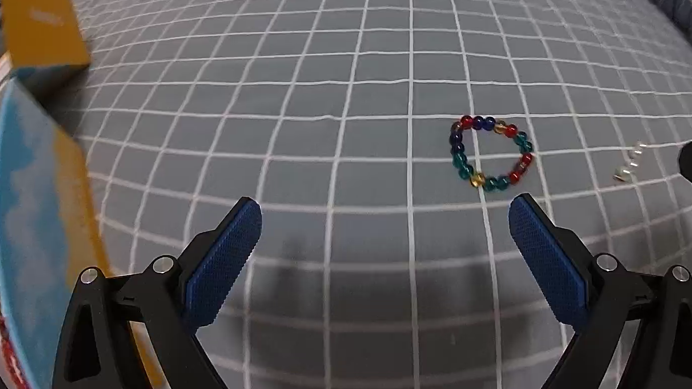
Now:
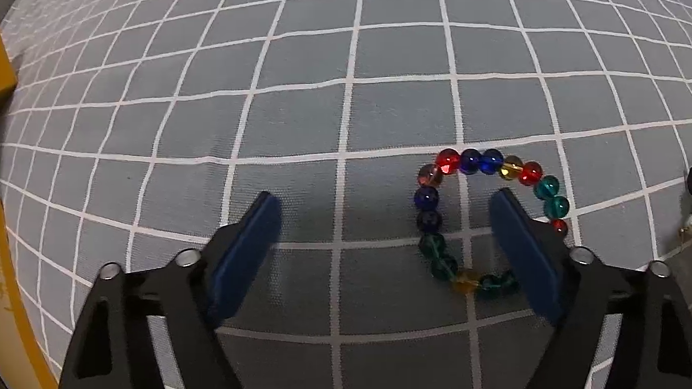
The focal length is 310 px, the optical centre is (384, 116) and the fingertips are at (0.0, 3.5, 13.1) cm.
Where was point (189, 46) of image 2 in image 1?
[296, 53]
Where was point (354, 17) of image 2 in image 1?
[409, 47]
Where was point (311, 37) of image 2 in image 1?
[383, 55]
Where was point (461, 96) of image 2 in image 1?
[473, 93]
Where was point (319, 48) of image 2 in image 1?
[389, 62]
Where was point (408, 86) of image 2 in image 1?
[442, 86]
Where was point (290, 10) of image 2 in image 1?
[366, 39]
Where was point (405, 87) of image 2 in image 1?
[440, 87]
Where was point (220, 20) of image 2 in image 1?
[317, 39]
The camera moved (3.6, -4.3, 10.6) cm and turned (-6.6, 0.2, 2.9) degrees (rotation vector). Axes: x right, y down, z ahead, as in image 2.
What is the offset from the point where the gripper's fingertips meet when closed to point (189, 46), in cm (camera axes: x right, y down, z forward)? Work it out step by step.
In image 1: (296, 53)
Lens distortion: too large to triangulate
Estimated depth ≈ 16.2 cm
Right of the camera ≈ -12.2 cm
Down from the camera ≈ -4.4 cm
Offset = (right, down, depth) - fingertips = (-12.2, -4.4, 16.2) - (0.0, 3.5, 13.1) = (-12.2, -7.9, 3.1) cm
Between the fingers? no
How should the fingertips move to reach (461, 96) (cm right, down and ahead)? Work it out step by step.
In image 1: (473, 93)
Lens distortion: small
Corrected for the turn = (473, 93) rotated by (6.6, -0.2, -2.9) degrees = (471, 52)
Disparity in y = 52 - 96 = -44 px
Pixels from centre = 52 - 116 = -64 px
Depth = (focal length * move down - pixels from centre * move ahead) / disparity = (310 * (-4.3) - (-64) * 10.6) / (-44) = (-1333 - (-678.4)) / (-44) = -654.6 / (-44) = 14.9 cm
Right of the camera = (x - centre x) * depth / focal length = (461 - 384) * 14.9 / 310 = 3.7 cm
Down from the camera = (y - centre y) * depth / focal length = (96 - 116) * 14.9 / 310 = -1.0 cm
Offset = (right, down, depth) - fingertips = (3.7, -1.0, 14.9) - (0.0, 3.5, 13.1) = (3.7, -4.5, 1.8) cm
Between the fingers? no
